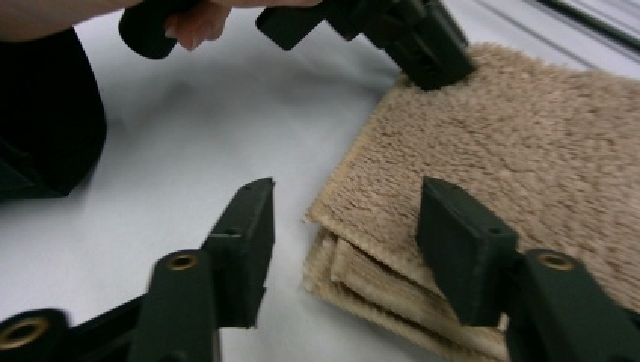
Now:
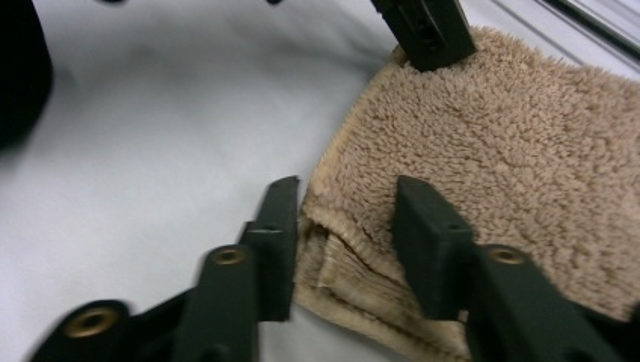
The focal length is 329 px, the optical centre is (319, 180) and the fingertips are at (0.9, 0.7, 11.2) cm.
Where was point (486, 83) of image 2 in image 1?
[488, 95]
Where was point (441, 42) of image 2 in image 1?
[438, 68]
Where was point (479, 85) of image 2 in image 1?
[481, 97]
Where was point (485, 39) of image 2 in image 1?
[486, 54]
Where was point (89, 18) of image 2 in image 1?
[135, 67]
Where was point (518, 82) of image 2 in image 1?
[520, 91]
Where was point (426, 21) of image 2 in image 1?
[422, 52]
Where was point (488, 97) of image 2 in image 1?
[490, 108]
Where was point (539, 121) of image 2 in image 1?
[541, 127]
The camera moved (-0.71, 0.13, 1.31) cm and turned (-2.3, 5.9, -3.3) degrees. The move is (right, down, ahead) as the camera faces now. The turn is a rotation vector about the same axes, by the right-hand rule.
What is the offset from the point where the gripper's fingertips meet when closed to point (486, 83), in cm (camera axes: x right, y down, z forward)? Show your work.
Match in image 1: (488, 95)
Lens distortion: small
Corrected for the turn = (488, 95) rotated by (2.3, -5.9, 3.3) degrees = (453, 94)
Disparity in x = 453 - 486 = -33 px
Pixels from centre = 453 - 319 = 134 px
Depth = (focal length · move right - pixels from centre · move ahead) / disparity = (329 · (-0.71) - 134 · 1.31) / (-33) = (-233.59 - 175.54) / (-33) = -409.13 / (-33) = 12.4 cm
Right of the camera = (x - centre x) · depth / focal length = (486 - 319) · 12.4 / 329 = 6.3 cm
Down from the camera = (y - centre y) · depth / focal length = (83 - 180) · 12.4 / 329 = -3.7 cm
Offset = (right, down, depth) - fingertips = (6.3, -3.7, 12.4) - (0.9, 0.7, 11.2) = (5.4, -4.4, 1.2) cm
Is that point where the fingertips would close? no
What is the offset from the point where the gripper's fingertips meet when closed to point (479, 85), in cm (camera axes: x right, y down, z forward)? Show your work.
Match in image 1: (481, 97)
Lens distortion: small
Corrected for the turn = (481, 97) rotated by (2.3, -5.9, 3.3) degrees = (447, 95)
Disparity in x = 447 - 479 = -32 px
Pixels from centre = 447 - 319 = 128 px
Depth = (focal length · move right - pixels from centre · move ahead) / disparity = (329 · (-0.71) - 128 · 1.31) / (-32) = (-233.59 - 167.68) / (-32) = -401.27 / (-32) = 12.5 cm
Right of the camera = (x - centre x) · depth / focal length = (479 - 319) · 12.5 / 329 = 6.1 cm
Down from the camera = (y - centre y) · depth / focal length = (85 - 180) · 12.5 / 329 = -3.6 cm
Offset = (right, down, depth) - fingertips = (6.1, -3.6, 12.5) - (0.9, 0.7, 11.2) = (5.2, -4.3, 1.3) cm
Is that point where the fingertips would close? no
